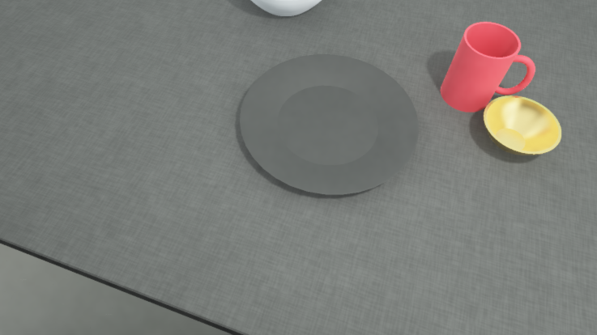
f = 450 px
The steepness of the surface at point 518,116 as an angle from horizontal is 52°.
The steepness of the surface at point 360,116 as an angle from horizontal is 0°.
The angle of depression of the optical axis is 58°.
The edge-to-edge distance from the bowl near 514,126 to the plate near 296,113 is 8.8 centimetres.
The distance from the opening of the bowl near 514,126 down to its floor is 4.0 centimetres.
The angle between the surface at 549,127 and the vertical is 29°.
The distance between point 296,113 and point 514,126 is 32.8 centimetres.
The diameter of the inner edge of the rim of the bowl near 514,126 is 9.6 centimetres.
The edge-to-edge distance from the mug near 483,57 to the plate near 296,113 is 6.2 centimetres.
